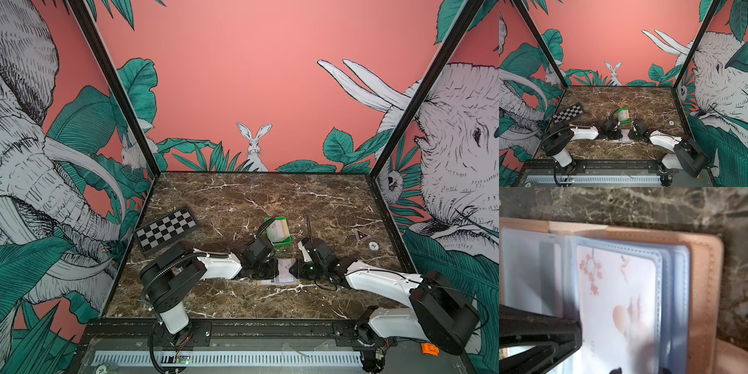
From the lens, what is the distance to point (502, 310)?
4.87 inches

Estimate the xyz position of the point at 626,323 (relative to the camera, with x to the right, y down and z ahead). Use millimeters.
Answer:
(2, 18, 108)

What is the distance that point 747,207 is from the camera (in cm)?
7.9

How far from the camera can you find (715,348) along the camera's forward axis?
0.305 feet

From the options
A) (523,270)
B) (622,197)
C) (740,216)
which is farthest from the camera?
(523,270)

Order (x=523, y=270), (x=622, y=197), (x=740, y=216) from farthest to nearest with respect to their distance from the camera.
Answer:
(x=523, y=270) > (x=622, y=197) > (x=740, y=216)

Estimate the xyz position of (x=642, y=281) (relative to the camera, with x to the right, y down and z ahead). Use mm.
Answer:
(8, 0, 96)

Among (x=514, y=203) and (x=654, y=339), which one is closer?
(x=654, y=339)

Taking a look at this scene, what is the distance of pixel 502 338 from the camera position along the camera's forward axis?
11.5 cm

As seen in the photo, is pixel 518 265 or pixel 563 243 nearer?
pixel 563 243

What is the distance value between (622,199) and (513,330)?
8.0 centimetres

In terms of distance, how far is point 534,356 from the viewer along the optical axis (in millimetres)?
134

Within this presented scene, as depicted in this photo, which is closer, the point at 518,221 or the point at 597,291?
the point at 597,291

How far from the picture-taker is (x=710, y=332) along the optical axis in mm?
91

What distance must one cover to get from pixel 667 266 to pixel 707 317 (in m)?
0.025

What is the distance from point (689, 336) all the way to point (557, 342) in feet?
0.237

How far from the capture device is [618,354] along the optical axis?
116 millimetres

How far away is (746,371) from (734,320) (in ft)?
0.059

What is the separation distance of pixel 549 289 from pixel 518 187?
0.240ft

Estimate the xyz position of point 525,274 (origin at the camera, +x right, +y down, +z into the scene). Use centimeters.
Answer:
(-6.5, -0.5, 15.3)

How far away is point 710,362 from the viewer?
0.308 ft

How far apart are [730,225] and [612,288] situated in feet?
0.190

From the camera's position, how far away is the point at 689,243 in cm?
9.0
